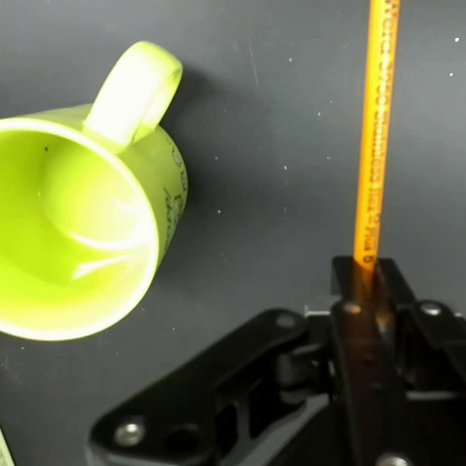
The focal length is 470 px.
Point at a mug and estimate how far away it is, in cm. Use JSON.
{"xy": [50, 199], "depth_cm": 25.8}
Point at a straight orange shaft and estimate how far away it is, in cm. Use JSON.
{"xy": [378, 120], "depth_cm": 14.0}
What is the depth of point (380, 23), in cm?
12.8
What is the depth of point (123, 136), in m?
0.18
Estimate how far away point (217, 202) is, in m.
0.27
